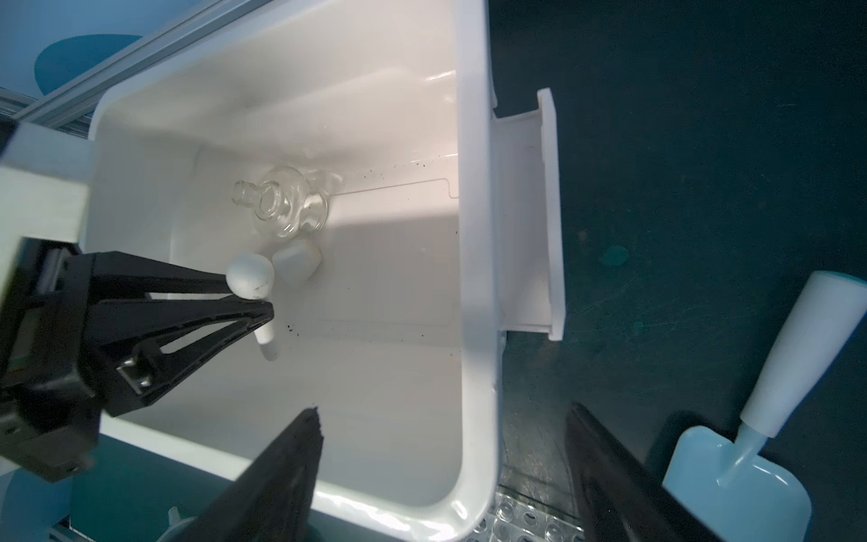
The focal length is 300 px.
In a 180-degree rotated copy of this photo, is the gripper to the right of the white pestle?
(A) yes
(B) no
(B) no
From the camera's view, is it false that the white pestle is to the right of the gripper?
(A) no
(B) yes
(B) yes
